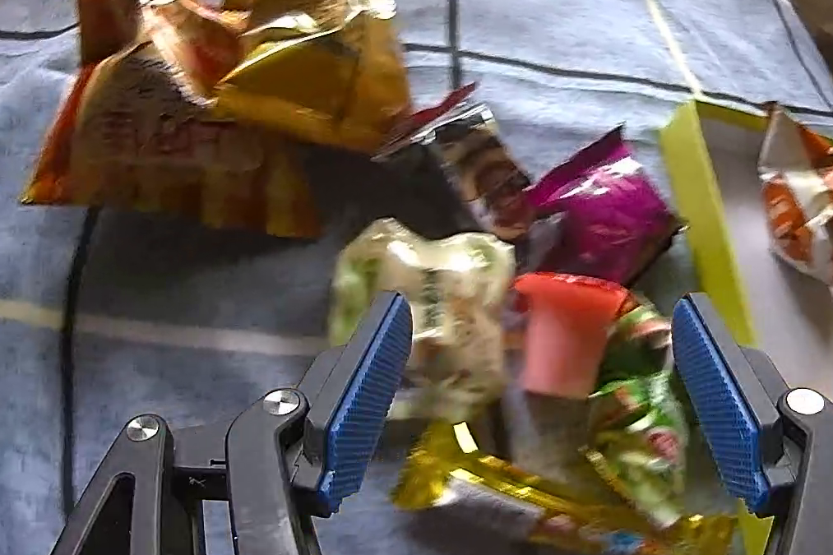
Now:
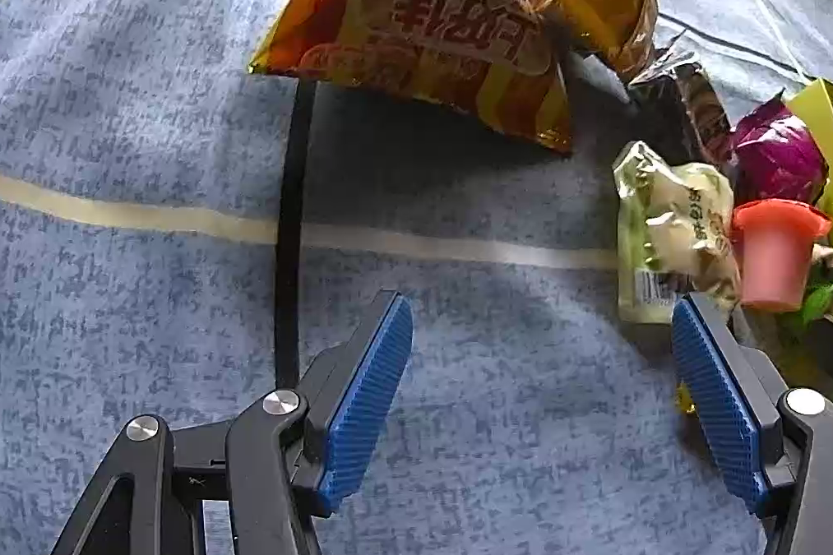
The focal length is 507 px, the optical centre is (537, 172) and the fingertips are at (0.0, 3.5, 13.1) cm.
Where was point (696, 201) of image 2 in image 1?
[432, 284]
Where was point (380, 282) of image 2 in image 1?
[125, 361]
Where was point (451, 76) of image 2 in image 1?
[174, 183]
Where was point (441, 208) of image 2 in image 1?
[177, 299]
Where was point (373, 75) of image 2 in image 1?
[108, 193]
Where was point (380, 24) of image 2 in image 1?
[96, 153]
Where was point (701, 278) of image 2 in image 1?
[430, 370]
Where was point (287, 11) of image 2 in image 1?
[46, 148]
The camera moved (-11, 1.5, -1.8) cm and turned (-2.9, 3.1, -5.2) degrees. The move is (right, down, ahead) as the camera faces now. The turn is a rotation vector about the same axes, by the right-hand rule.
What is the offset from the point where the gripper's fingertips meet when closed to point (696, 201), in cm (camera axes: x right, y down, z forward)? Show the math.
Same point in image 1: (432, 284)
Lens distortion: small
Corrected for the turn = (432, 284) rotated by (2.9, -3.1, 5.2) degrees = (396, 247)
Shift in x = 396 - 696 = -300 px
Pixels from centre = 396 - 537 = -141 px
Depth = (focal length · move right - pixels from centre · move ahead) / shift = (507 · (-11) - (-141) · (-1.8)) / (-300) = (-5577 - 253.8) / (-300) = -5830.8 / (-300) = 19.4 cm
Right of the camera ≈ 6.3 cm
Down from the camera ≈ 1.1 cm
Offset = (right, down, depth) - fingertips = (6.3, 1.1, 19.4) - (0.0, 3.5, 13.1) = (6.3, -2.4, 6.3) cm
If I closed now, would that point be between the fingertips? no
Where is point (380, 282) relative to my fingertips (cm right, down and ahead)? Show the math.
Same point in image 1: (125, 361)
Lens distortion: too large to triangulate
Depth ≈ 13.7 cm
Right of the camera ≈ -4.5 cm
Down from the camera ≈ 3.1 cm
Offset = (right, down, depth) - fingertips = (-4.5, 3.1, 13.7) - (0.0, 3.5, 13.1) = (-4.5, -0.4, 0.6) cm
If I closed now, would that point be between the fingertips? maybe
